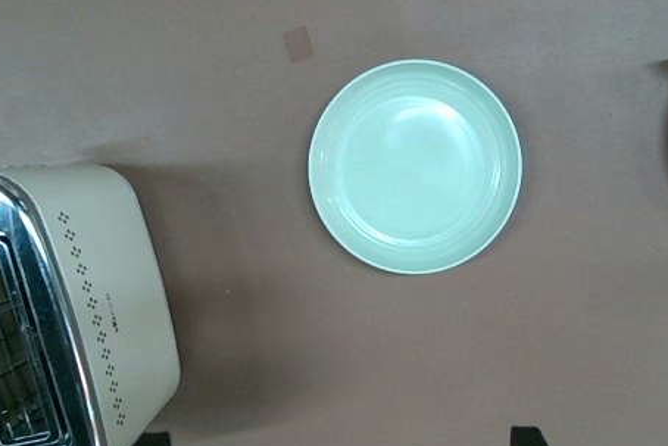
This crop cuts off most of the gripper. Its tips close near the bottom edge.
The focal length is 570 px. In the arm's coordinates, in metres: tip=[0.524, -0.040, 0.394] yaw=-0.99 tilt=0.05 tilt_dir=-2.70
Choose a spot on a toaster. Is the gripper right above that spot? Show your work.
Toaster: at (38, 255)
Going straight down, the gripper lands at: (373, 234)
Gap right in the picture ≈ -0.221 m
Gap up in the picture ≈ 0.016 m (measured in the arm's xy plane; from this camera angle, the point appears below the landing spot)
Picture right, in the arm's axes = (cos(yaw), sin(yaw)) = (cos(-0.99), sin(-0.99)) = (0.549, -0.836)
Picture up, in the arm's axes = (-sin(yaw), cos(yaw)) = (0.836, 0.549)
Move = gap right * picture right + gap up * picture up = -0.221 * (0.549, -0.836) + 0.016 * (0.836, 0.549) = (-0.108, 0.194) m
New position = tip + move = (0.524, -0.040) + (-0.108, 0.194) = (0.416, 0.154) m
Distance to move = sqrt((-0.108)^2 + 0.194^2) = 0.222 m
Lined up (within 0.02 m)? 0.222 >= 0.02, so no
